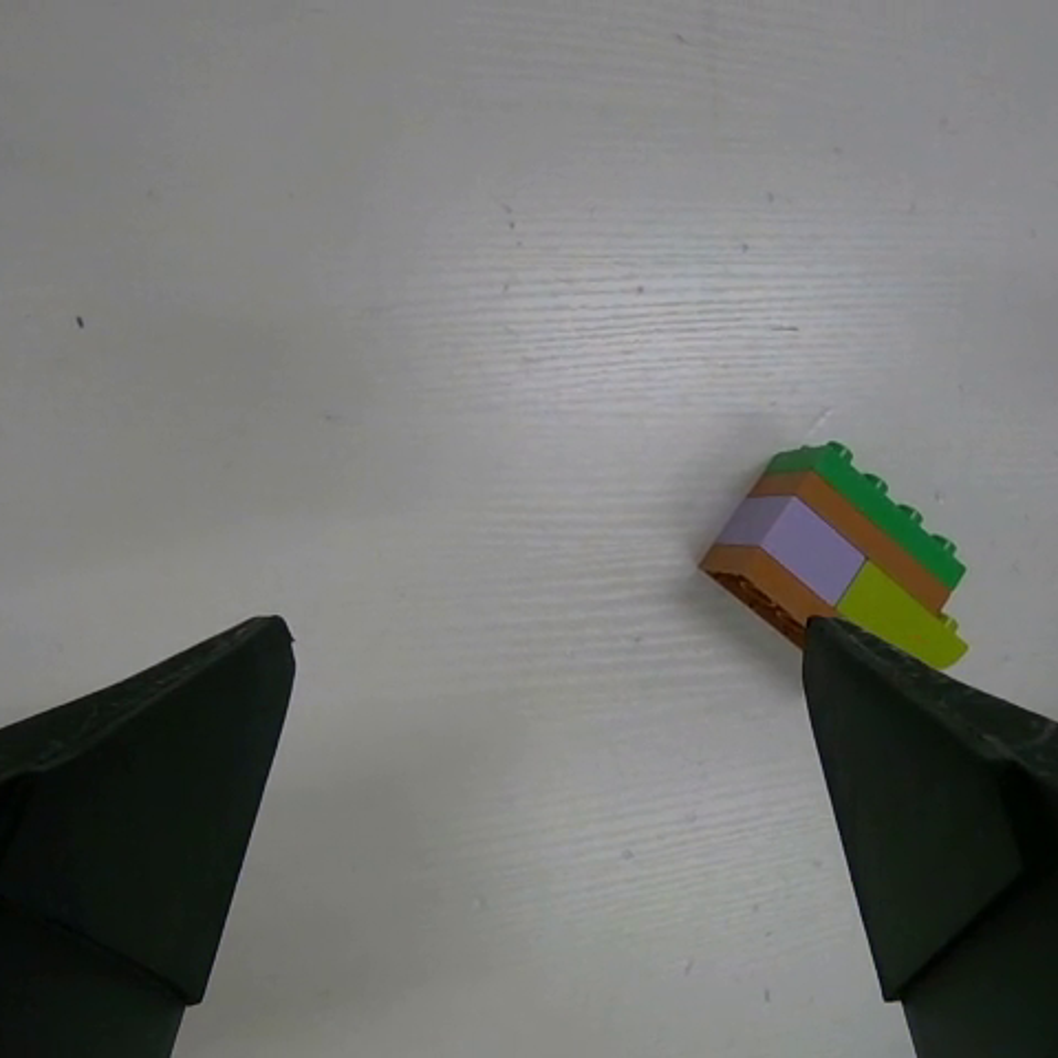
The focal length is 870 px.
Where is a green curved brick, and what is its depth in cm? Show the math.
Position in the image: (829, 461)
Edges: (792, 451), (954, 553)
Apparent span = sqrt((954 - 792)**2 + (553 - 451)**2) = 191 px
Actual span ~ 6.1 cm
Depth = focal length * actual span / apparent span = 870 * 6.1 / 191 = 27.8 cm
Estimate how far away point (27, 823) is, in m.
0.081
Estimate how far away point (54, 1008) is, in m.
0.085
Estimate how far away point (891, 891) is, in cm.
11.0
